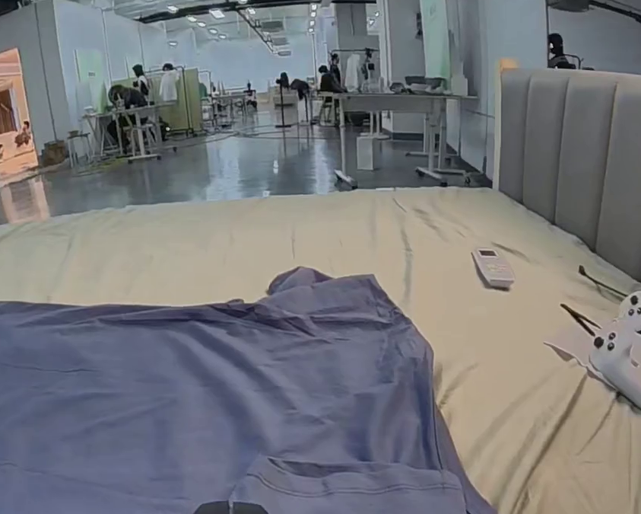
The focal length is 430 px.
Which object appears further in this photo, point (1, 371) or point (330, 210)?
point (330, 210)

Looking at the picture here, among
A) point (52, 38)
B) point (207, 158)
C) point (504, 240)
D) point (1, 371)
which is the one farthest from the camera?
point (52, 38)

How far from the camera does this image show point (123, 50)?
6877 millimetres

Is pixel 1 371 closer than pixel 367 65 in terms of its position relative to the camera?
Yes

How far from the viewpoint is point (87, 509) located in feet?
0.862

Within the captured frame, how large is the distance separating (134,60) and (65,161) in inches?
90.51

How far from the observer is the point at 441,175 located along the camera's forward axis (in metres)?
3.627

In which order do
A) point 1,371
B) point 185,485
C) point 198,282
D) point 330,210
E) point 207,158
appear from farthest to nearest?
point 207,158
point 330,210
point 198,282
point 1,371
point 185,485

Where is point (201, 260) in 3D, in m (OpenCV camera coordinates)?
(-0.209, 0.005, 0.747)

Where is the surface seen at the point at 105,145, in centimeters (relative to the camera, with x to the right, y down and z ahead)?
(-342.5, -193.5, 637.5)

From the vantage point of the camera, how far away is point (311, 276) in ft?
2.054

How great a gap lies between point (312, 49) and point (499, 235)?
7488 millimetres

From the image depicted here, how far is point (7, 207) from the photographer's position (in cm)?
384.7

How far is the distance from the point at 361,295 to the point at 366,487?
315 millimetres

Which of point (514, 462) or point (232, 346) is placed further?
point (232, 346)

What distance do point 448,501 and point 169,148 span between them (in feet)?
22.147

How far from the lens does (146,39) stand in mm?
6922

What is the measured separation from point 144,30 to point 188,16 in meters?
0.835

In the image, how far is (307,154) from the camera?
16.763 feet

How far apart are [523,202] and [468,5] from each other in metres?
3.437

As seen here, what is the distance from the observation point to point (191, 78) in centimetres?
702.7

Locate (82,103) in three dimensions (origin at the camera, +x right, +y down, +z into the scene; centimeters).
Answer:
(-403.6, -288.5, 660.0)

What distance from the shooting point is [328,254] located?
763 millimetres
